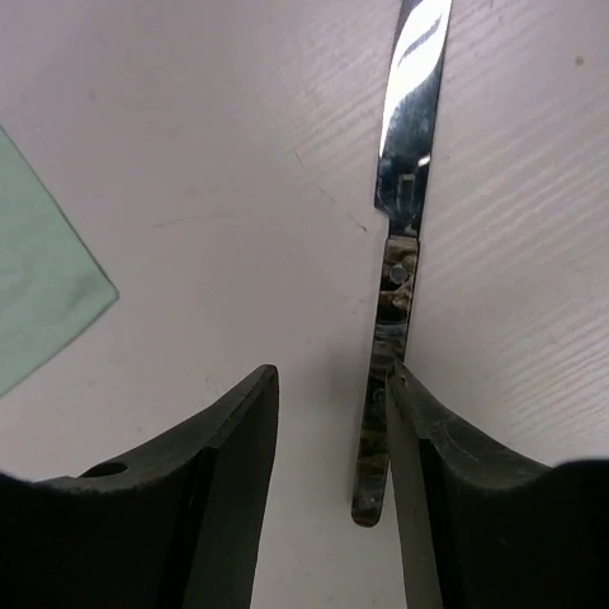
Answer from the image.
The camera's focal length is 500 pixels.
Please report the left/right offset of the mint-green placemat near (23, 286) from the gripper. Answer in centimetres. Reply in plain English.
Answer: Seen from the wrist camera, the mint-green placemat near (23, 286) is offset from the fingertips by 13.0 centimetres left.
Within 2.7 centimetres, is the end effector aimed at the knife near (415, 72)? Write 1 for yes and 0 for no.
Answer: 0
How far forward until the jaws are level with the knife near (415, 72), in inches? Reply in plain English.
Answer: Ignoring sideways offset, the knife near (415, 72) is ahead of the fingertips along the gripper's pointing direction by 3.3 inches.
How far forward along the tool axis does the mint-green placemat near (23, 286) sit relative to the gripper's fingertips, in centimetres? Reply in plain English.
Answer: Looking down the gripper's axis, the fingertips are behind the mint-green placemat near (23, 286) by 5.9 centimetres.
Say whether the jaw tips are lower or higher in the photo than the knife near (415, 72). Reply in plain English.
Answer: The jaw tips are lower in the photo.
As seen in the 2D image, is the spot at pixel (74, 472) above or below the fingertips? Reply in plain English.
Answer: In the 2D image, the spot at pixel (74, 472) is below the fingertips.
